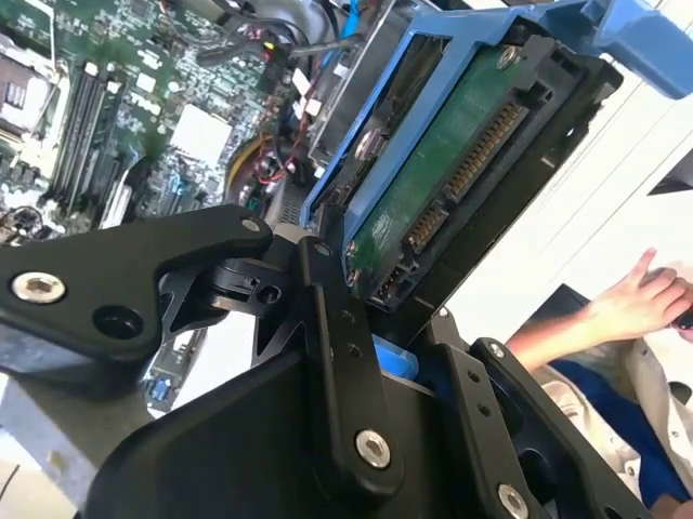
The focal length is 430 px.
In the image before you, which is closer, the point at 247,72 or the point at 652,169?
the point at 247,72

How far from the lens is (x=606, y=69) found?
86 mm

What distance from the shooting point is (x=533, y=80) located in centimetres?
8.9

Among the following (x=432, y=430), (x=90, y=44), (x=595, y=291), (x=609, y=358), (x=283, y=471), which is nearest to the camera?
(x=283, y=471)

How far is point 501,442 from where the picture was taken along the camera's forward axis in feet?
0.270

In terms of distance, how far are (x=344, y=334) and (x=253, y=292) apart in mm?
30

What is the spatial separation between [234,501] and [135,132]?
0.430 m

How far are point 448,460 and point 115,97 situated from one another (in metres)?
0.433

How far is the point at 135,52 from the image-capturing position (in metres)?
0.379

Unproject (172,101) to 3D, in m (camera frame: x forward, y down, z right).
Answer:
(0.400, -0.147, -0.161)

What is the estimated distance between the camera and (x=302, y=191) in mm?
396

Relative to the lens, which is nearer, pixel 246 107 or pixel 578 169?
pixel 246 107

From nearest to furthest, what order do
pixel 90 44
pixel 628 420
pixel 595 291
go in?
pixel 90 44 → pixel 595 291 → pixel 628 420

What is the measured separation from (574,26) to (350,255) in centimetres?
8.0

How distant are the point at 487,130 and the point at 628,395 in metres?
1.167

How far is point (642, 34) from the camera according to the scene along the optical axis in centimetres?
7.8

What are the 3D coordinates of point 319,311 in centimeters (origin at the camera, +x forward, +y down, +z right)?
(9.0, 1.1, -0.5)

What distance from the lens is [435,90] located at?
120 millimetres

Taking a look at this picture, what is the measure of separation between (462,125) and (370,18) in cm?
21.3

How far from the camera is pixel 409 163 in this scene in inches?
4.83

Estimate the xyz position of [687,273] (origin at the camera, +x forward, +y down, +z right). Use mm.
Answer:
(714, 26, 576)

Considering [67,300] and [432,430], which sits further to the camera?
[432,430]

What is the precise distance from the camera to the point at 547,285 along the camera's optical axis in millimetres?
581
